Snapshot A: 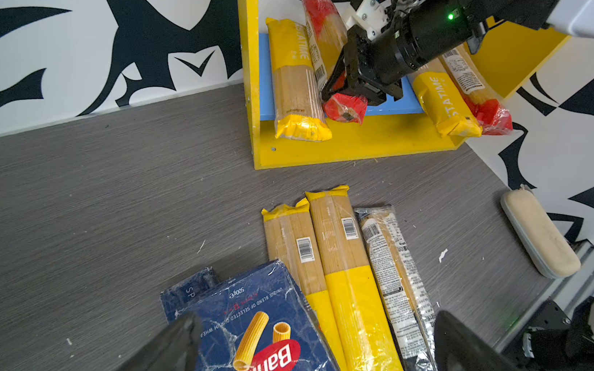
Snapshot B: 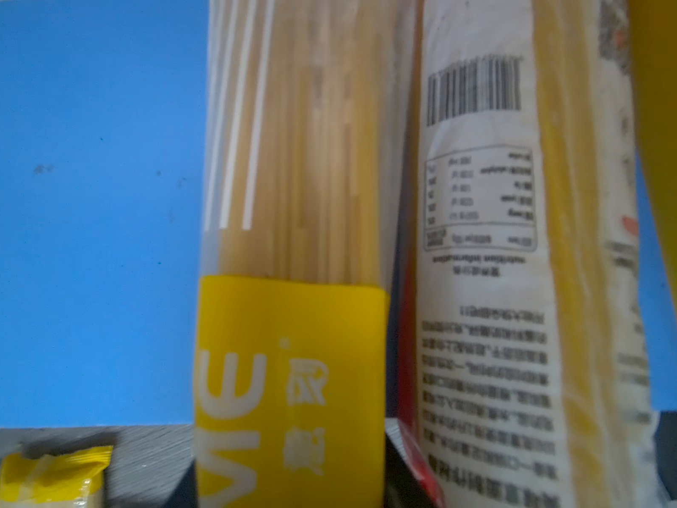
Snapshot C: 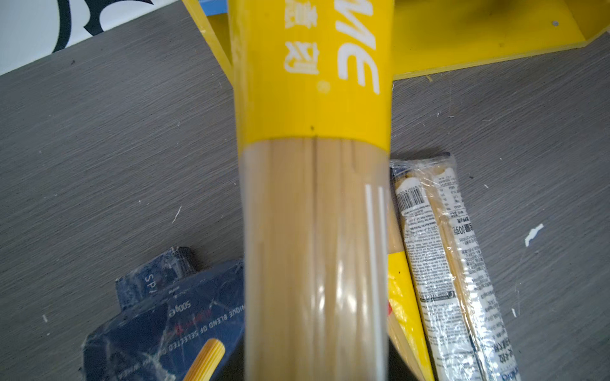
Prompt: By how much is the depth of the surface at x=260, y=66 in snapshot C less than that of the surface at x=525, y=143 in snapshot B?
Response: 3.5 cm

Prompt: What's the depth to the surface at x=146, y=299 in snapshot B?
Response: 11.2 cm

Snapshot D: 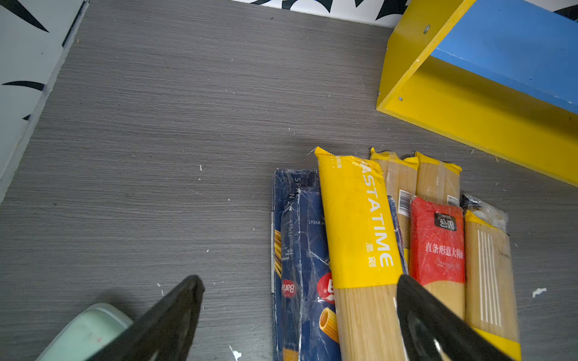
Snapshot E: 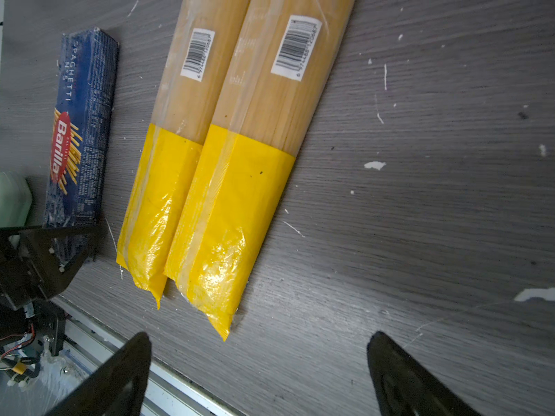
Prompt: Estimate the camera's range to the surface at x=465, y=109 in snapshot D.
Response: 43.9 cm

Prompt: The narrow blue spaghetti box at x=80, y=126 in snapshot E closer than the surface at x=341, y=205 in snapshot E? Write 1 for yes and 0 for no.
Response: 0

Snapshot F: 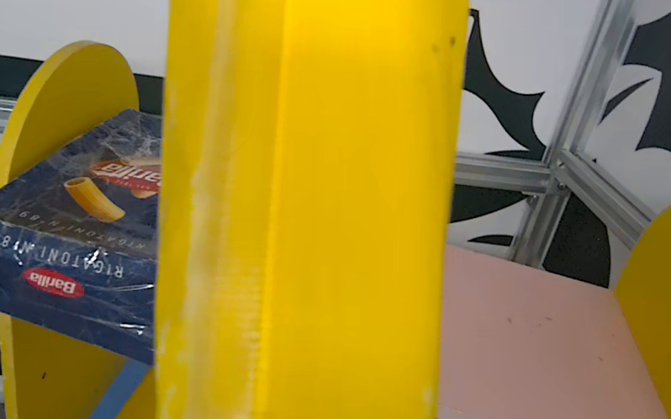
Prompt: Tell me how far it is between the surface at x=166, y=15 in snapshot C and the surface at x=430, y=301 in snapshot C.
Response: 55.2 cm

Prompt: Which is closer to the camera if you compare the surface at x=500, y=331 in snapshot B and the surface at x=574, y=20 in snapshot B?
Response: the surface at x=500, y=331 in snapshot B

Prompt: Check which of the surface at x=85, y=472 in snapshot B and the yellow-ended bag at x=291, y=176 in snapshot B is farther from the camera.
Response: the surface at x=85, y=472 in snapshot B

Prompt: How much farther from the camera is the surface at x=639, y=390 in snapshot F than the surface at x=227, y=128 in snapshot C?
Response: 14.0 cm

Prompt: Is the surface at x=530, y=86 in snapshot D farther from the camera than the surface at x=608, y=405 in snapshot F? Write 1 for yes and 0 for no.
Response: 0

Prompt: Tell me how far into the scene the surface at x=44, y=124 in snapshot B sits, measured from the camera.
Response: 11.9 cm

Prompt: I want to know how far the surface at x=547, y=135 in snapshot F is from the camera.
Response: 73.7 cm

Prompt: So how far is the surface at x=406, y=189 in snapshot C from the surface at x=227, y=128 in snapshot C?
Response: 25.4 cm

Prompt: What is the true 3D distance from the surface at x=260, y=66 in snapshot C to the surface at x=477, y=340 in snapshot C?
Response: 29.5 cm

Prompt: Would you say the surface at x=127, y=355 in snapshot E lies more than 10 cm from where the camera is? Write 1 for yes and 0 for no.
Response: 0

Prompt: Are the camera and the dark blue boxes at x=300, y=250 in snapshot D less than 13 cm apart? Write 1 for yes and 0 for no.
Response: 0

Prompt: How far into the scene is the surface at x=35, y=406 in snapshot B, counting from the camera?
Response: 10.1 cm

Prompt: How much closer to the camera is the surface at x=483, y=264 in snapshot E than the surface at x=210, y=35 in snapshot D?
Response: 26.6 cm

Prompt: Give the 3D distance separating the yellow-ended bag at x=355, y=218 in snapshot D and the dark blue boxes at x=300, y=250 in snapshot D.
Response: 6.9 cm

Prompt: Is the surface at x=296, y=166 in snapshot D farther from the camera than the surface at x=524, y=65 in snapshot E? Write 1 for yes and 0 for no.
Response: 1

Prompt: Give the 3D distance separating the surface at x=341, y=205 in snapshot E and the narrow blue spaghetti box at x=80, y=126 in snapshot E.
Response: 31.2 cm

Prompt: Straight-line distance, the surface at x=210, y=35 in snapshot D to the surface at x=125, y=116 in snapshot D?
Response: 21.9 cm

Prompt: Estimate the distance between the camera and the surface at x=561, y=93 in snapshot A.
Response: 47.0 cm

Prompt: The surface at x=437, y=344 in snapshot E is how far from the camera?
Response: 15.0 cm

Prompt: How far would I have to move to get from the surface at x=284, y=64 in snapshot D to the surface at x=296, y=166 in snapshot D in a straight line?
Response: 20.9 cm

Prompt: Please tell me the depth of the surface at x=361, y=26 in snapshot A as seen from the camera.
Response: 33.0 cm

